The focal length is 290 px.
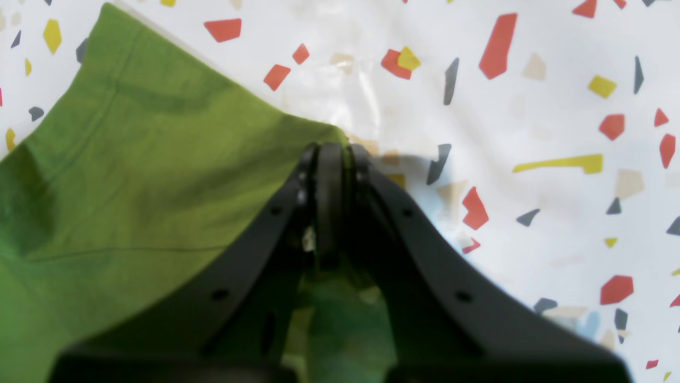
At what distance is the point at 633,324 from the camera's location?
114 mm

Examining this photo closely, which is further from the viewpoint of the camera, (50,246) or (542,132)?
(50,246)

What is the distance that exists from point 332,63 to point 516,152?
0.075 metres

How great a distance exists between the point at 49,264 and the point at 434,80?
180 millimetres

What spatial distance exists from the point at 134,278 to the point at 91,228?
2.7 cm

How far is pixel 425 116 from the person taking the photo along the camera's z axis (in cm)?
10.7

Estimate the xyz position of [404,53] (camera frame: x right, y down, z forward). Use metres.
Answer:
(0.023, -0.049, 0.104)

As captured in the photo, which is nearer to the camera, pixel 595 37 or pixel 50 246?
pixel 595 37

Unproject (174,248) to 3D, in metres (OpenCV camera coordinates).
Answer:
(-0.067, 0.023, 0.117)

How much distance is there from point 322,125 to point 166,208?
0.229ft

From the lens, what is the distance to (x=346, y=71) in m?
0.107

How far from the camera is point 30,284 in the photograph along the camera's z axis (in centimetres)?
13.2

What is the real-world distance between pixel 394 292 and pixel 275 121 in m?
0.070

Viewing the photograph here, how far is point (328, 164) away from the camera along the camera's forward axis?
0.296ft

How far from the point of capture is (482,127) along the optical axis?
10.6 centimetres

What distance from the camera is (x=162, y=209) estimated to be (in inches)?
4.51

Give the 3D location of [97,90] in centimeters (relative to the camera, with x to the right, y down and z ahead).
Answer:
(-9.1, -3.8, 10.8)

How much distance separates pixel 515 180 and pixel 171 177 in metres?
0.129

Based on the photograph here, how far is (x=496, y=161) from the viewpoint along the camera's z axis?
0.108 meters

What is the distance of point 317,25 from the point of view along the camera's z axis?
0.345ft
